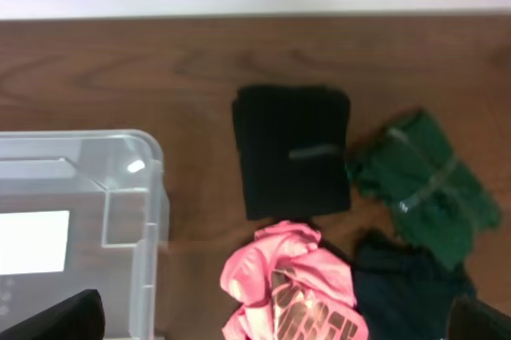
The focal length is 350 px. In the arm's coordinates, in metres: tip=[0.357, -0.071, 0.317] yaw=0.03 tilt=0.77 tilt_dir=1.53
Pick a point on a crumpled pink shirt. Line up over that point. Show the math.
Crumpled pink shirt: at (294, 312)
Where the gripper would land: (257, 315)
Offset right in the picture ≈ 0.039 m
Offset up in the picture ≈ 0.004 m
Picture right, in the arm's axes = (cos(yaw), sin(yaw)) = (cos(0.03), sin(0.03)) = (1.000, 0.030)
Picture up, in the arm's axes = (-sin(yaw), cos(yaw)) = (-0.030, 1.000)
Move = offset right * picture right + offset up * picture up = 0.039 * (1.000, 0.030) + 0.004 * (-0.030, 1.000) = (0.039, 0.005) m
New position = tip + move = (0.357, -0.071) + (0.039, 0.005) = (0.396, -0.066) m
Length of the move = sqrt(0.039^2 + 0.005^2) = 0.039 m
Lined up before moving (within 0.02 m)? 0.039 >= 0.02, so no
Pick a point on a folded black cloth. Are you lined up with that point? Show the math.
Folded black cloth: at (291, 151)
Where the gripper would land: (257, 315)
Offset right in the picture ≈ 0.038 m
Offset up in the picture ≈ 0.188 m
Picture right, in the arm's axes = (cos(yaw), sin(yaw)) = (cos(0.03), sin(0.03)) = (1.000, 0.030)
Picture up, in the arm's axes = (-sin(yaw), cos(yaw)) = (-0.030, 1.000)
Move = offset right * picture right + offset up * picture up = 0.038 * (1.000, 0.030) + 0.188 * (-0.030, 1.000) = (0.032, 0.189) m
New position = tip + move = (0.357, -0.071) + (0.032, 0.189) = (0.389, 0.118) m
Length of the move = sqrt(0.032^2 + 0.189^2) = 0.192 m
Lined up (within 0.02 m)? 0.192 >= 0.02, so no
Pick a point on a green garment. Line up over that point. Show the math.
Green garment: at (424, 194)
Where the gripper would land: (257, 315)
Offset right in the picture ≈ 0.194 m
Offset up in the picture ≈ 0.136 m
Picture right, in the arm's axes = (cos(yaw), sin(yaw)) = (cos(0.03), sin(0.03)) = (1.000, 0.030)
Picture up, in the arm's axes = (-sin(yaw), cos(yaw)) = (-0.030, 1.000)
Move = offset right * picture right + offset up * picture up = 0.194 * (1.000, 0.030) + 0.136 * (-0.030, 1.000) = (0.190, 0.142) m
New position = tip + move = (0.357, -0.071) + (0.190, 0.142) = (0.547, 0.071) m
Length of the move = sqrt(0.190^2 + 0.142^2) = 0.237 m
Lined up before moving (within 0.02 m)? 0.237 >= 0.02, so no
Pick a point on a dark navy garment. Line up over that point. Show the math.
Dark navy garment: at (406, 307)
Where the gripper would land: (257, 315)
Offset right in the picture ≈ 0.166 m
Offset up in the picture ≈ 0.009 m
Picture right, in the arm's axes = (cos(yaw), sin(yaw)) = (cos(0.03), sin(0.03)) = (1.000, 0.030)
Picture up, in the arm's axes = (-sin(yaw), cos(yaw)) = (-0.030, 1.000)
Move = offset right * picture right + offset up * picture up = 0.166 * (1.000, 0.030) + 0.009 * (-0.030, 1.000) = (0.166, 0.014) m
New position = tip + move = (0.357, -0.071) + (0.166, 0.014) = (0.523, -0.057) m
Length of the move = sqrt(0.166^2 + 0.014^2) = 0.167 m
Lined up before moving (within 0.02 m)? 0.167 >= 0.02, so no
